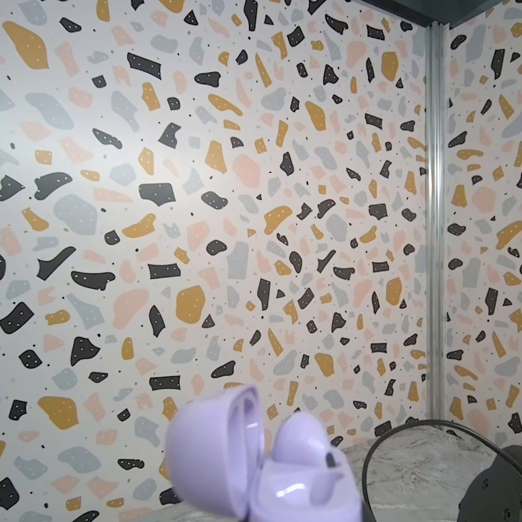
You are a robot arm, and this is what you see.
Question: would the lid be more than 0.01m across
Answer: Yes.

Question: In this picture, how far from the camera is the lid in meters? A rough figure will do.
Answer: 0.08

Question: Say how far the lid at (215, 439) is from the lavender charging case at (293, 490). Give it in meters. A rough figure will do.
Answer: 0.02

